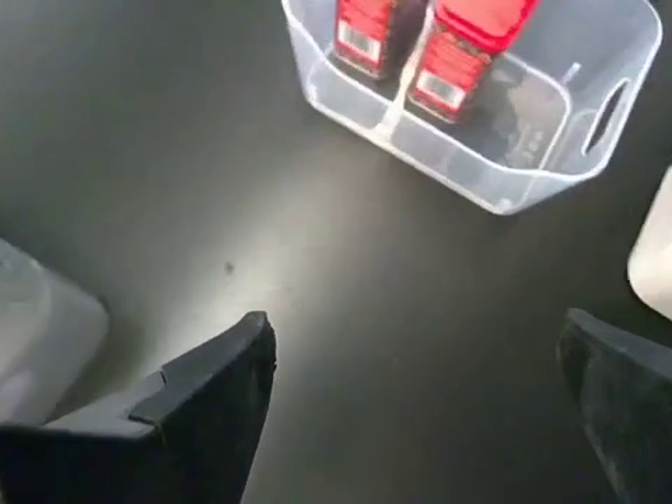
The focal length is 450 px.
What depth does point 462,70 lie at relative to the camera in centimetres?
26.4

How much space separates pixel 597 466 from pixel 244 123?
0.315 metres

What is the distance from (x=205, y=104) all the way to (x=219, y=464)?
27.9 centimetres

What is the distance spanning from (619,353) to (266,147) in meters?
0.263

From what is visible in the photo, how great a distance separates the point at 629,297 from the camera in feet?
0.962

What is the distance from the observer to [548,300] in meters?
0.290

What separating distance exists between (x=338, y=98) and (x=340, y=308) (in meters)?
0.129

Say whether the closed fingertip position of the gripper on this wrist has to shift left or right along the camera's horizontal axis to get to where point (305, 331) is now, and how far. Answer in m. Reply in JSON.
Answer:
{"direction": "left", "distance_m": 0.037}

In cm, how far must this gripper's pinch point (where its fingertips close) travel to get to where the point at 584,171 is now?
18.4

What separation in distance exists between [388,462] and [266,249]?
0.146m

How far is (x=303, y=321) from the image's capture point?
0.910 ft

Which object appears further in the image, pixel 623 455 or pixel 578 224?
pixel 578 224

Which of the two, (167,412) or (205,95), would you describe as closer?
(167,412)

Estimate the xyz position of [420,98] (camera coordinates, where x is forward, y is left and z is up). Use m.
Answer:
(0.304, -0.058, 0.104)

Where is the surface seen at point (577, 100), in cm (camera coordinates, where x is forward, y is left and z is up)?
(31.5, -17.5, 11.1)

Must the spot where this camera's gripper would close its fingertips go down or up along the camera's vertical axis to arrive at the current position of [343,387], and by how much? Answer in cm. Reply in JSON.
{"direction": "down", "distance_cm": 6.0}

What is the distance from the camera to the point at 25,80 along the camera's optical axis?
0.309 metres

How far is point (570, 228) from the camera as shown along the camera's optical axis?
0.305 metres

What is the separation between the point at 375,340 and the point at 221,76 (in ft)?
0.679

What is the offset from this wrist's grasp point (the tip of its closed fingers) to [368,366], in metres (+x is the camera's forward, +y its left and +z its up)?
(0.164, -0.001, -0.049)

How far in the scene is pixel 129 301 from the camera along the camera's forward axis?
10.84 inches

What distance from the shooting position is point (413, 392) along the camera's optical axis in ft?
0.885

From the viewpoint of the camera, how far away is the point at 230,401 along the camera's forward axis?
80 millimetres

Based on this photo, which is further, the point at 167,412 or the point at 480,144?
the point at 480,144

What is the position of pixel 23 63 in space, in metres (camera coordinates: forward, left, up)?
(0.312, 0.203, 0.123)
